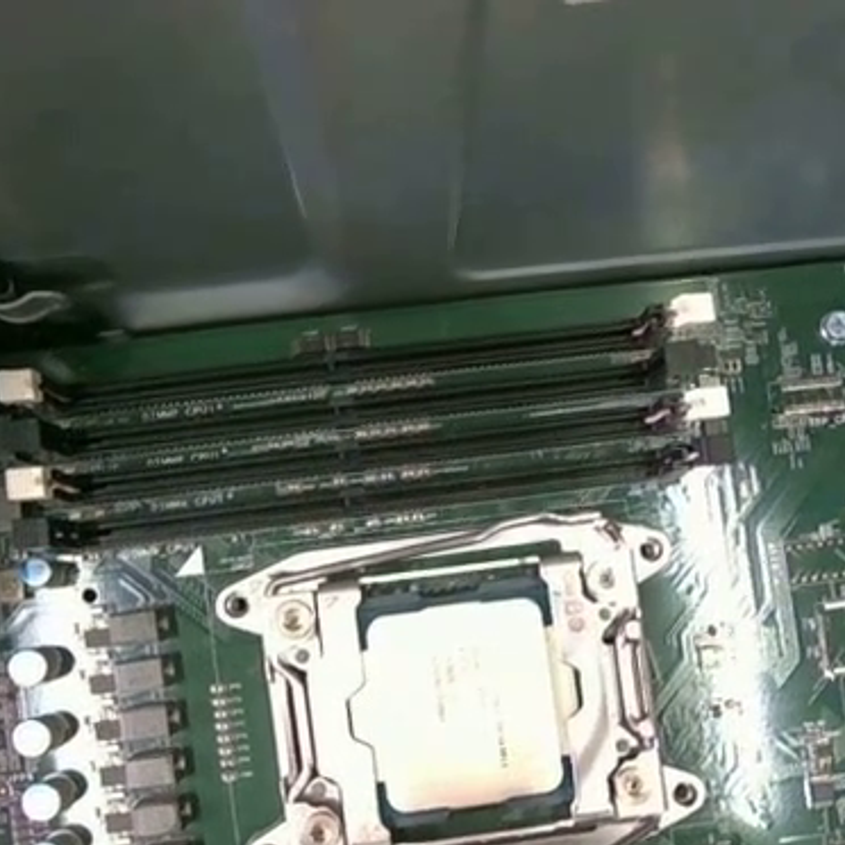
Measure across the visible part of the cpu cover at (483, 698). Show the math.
True size ≈ 8.4 cm
Endpoints: (273, 729), (651, 675)
Size in pixels = √((651 − 273)² + (729 − 675)²) = 382 px
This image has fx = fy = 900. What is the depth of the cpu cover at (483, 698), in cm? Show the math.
Depth = focal length × true size / size in pixels = 900 × 8.4 / 382 = 19.8 cm
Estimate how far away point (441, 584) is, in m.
0.20
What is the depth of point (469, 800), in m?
0.19
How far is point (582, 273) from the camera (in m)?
0.21
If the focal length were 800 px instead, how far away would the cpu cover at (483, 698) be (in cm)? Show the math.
Depth = focal length × true size / size in pixels = 800 × 8.4 / 382 = 17.6 cm
